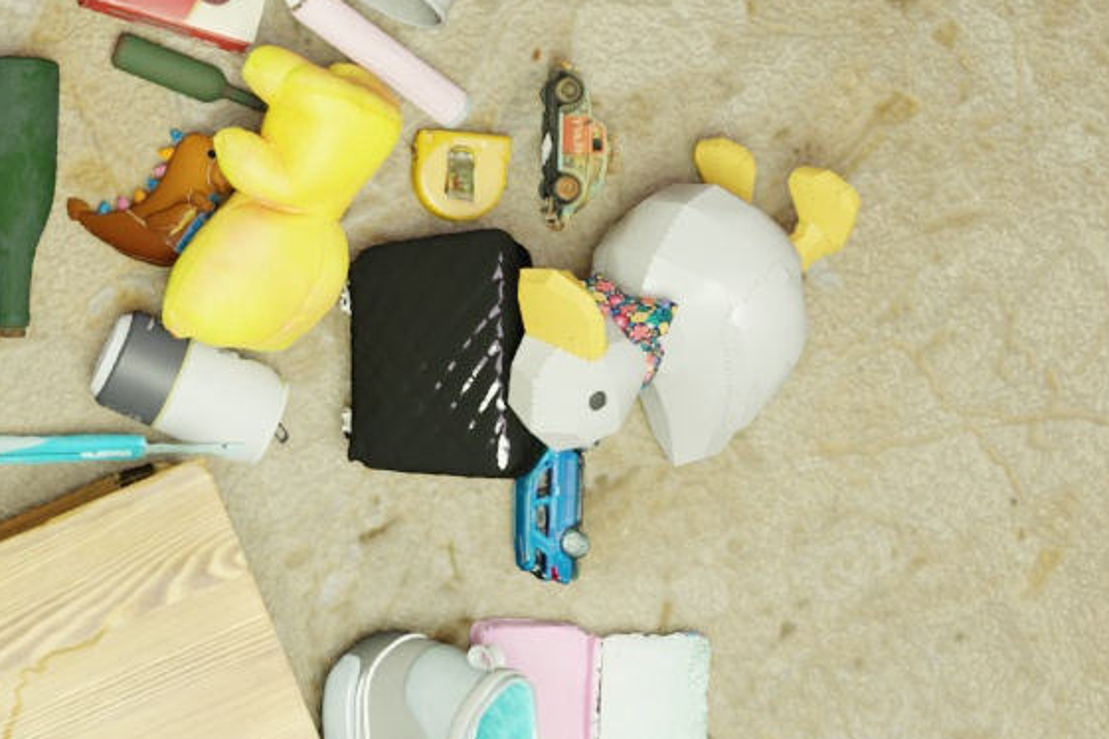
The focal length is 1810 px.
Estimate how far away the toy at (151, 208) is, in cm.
115.4
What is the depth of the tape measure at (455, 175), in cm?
118.6
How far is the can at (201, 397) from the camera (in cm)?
113.7
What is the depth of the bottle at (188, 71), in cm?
116.3
